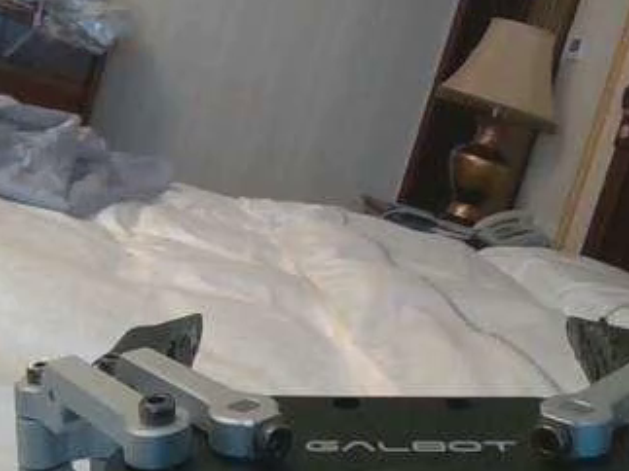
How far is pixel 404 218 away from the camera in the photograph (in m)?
2.456

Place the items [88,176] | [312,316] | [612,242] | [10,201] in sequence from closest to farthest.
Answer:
[312,316]
[10,201]
[88,176]
[612,242]

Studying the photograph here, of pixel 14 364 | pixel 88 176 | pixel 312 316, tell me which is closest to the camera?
pixel 14 364

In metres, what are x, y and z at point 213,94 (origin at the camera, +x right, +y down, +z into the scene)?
(-0.493, -0.693, 3.704)

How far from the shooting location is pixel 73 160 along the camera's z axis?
4.303ft

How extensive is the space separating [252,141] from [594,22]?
1.803 meters

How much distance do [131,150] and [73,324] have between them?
3032 mm

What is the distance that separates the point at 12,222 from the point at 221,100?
2795 mm

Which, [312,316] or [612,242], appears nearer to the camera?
[312,316]

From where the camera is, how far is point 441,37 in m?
3.866

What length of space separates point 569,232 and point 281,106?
1.782 meters

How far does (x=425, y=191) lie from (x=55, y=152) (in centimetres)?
278.2

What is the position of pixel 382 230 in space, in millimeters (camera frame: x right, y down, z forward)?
(146, -13, 1635)

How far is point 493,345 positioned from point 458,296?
247 mm

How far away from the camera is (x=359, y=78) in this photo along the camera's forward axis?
383.3 cm

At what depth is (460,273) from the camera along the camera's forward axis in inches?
55.13

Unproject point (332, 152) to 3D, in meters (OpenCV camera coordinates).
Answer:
(0.092, -0.428, 3.898)

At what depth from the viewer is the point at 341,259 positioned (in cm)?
120.2

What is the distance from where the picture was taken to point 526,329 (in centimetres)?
100.4

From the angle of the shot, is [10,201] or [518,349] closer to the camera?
[518,349]

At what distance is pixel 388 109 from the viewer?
3.905m

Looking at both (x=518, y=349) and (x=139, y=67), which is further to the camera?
(x=139, y=67)

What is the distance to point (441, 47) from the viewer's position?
3.877 metres
